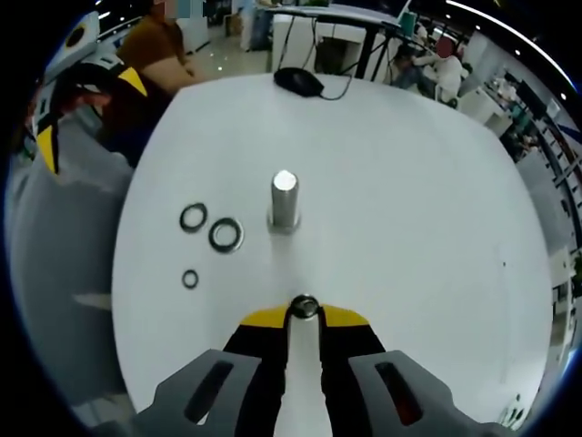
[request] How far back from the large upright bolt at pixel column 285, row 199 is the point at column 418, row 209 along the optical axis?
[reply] 7.4 centimetres
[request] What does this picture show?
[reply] It shows a gripper holding a small metal part above a white table with a few rings and an upright metal cylinder on it.
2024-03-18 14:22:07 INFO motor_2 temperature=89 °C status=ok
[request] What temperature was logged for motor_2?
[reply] The logged temperature for motor_2 was 89 °C.
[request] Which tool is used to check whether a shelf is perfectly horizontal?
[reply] A spirit level
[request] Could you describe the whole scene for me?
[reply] A gripper with yellow-tipped fingers holds a small metal piece over a white table, where a shiny metal cylinder stands upright near three metal rings. A black computer mouse lies at the far edge of the table. Behind it is a busy indoor workspace with people, desks and equipment.
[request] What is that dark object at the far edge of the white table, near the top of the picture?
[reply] It is a black computer mouse with a cable.
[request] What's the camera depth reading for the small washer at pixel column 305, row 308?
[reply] 12.6 centimetres
